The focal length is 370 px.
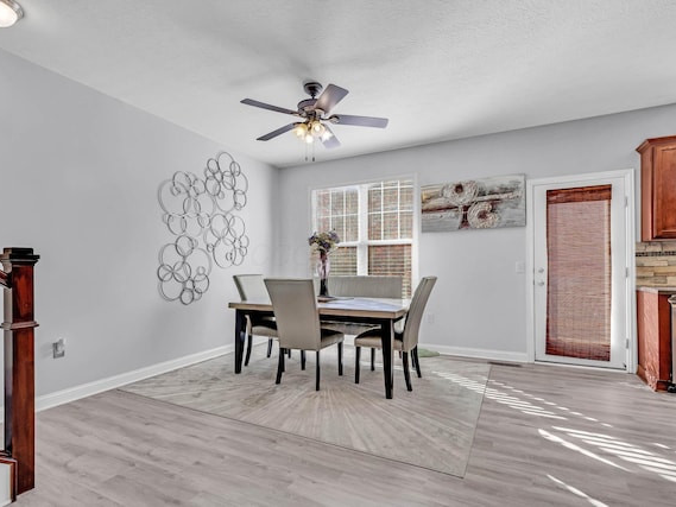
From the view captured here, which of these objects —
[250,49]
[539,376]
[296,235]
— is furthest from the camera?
[296,235]

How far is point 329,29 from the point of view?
2.36m

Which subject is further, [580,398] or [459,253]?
[459,253]

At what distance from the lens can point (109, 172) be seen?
3.24 metres

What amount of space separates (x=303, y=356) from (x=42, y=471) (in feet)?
7.25

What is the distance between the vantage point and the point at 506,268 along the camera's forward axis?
13.9 feet

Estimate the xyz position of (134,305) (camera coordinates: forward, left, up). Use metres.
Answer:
(3.45, 1.91, -0.49)

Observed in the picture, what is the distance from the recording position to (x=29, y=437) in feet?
5.72

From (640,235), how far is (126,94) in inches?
194

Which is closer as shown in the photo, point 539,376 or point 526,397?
point 526,397

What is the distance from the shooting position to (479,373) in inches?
146

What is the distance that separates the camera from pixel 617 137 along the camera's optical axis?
378cm

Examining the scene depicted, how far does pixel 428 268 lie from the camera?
4623 mm

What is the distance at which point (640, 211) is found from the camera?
3674 millimetres

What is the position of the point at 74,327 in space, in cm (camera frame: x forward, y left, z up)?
(295, 213, -59)

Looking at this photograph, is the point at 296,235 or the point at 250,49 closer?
the point at 250,49

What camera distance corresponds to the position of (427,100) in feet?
11.2

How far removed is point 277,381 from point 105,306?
163 centimetres

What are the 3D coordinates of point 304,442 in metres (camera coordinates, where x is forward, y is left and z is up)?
(2.26, 0.20, -1.14)

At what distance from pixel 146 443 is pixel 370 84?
3.05 meters

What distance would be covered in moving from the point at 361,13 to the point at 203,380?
3.18 meters

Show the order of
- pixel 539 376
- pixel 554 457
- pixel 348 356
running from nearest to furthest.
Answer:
pixel 554 457
pixel 539 376
pixel 348 356

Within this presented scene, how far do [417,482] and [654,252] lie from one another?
133 inches
